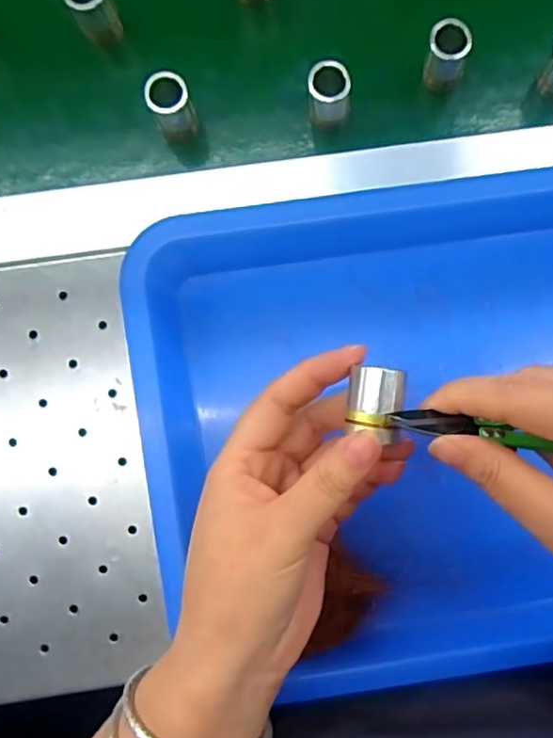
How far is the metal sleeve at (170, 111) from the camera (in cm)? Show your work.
Endpoints: (158, 71), (182, 142)
True size ≈ 4.2 cm
Apparent size = sqrt((182 - 158)^2 + (142 - 71)^2) = 75 px
Focal length ≈ 570 px
Depth = focal length * true size / apparent size = 570 * 4.2 / 75 = 31.9 cm
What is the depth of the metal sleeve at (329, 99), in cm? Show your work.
Endpoints: (328, 59), (328, 129)
True size ≈ 3.9 cm
Apparent size = 129 - 59 = 70 px
Depth = focal length * true size / apparent size = 570 * 3.9 / 70 = 31.8 cm
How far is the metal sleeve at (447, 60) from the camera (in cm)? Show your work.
Endpoints: (455, 17), (440, 93)
True size ≈ 4.4 cm
Apparent size = sqrt((455 - 440)^2 + (93 - 17)^2) = 77 px
Depth = focal length * true size / apparent size = 570 * 4.4 / 77 = 32.6 cm
